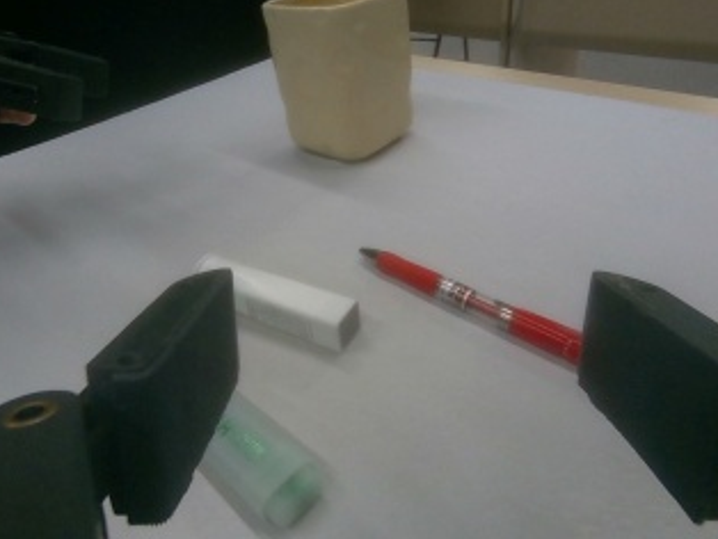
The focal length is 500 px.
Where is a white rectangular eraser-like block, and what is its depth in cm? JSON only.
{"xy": [307, 311], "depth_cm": 22.9}
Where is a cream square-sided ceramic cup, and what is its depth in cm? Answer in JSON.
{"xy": [337, 30], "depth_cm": 32.1}
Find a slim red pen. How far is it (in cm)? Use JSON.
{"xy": [529, 327], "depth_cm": 22.0}
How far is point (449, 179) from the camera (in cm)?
34.9
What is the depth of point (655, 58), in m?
1.497
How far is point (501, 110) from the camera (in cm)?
43.2
